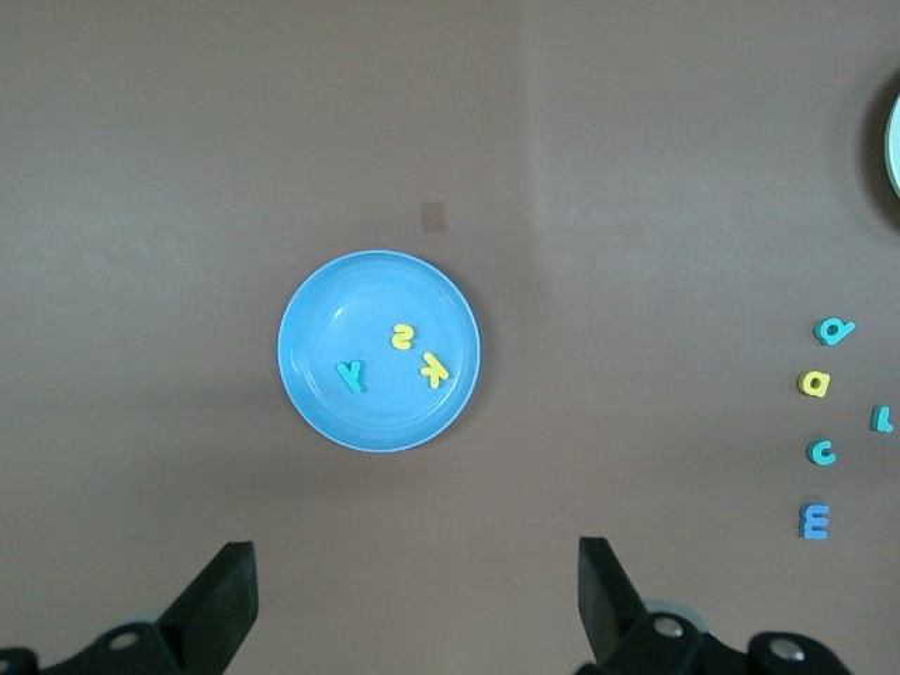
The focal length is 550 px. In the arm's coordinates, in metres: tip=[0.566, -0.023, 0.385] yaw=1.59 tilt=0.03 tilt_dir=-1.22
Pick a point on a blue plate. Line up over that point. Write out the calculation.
Blue plate: pixel (377, 350)
Going straight down, the gripper lands at: (455, 368)
Gap right in the picture ~ -0.078 m
Gap up in the picture ~ 0.018 m
Picture right, in the arm's axes = (cos(yaw), sin(yaw)) = (cos(1.59), sin(1.59)) = (-0.019, 1.000)
Picture up, in the arm's axes = (-sin(yaw), cos(yaw)) = (-1.000, -0.019)
Move = gap right * picture right + gap up * picture up = -0.078 * (-0.019, 1.000) + 0.018 * (-1.000, -0.019) = (-0.017, -0.078) m
Goal = tip + move = (0.566, -0.023) + (-0.017, -0.078) = (0.549, -0.101) m
Distance to move = sqrt((-0.017)**2 + (-0.078)**2) = 0.080 m
Lined up already (within 0.02 m)? 0.080 >= 0.02, so no
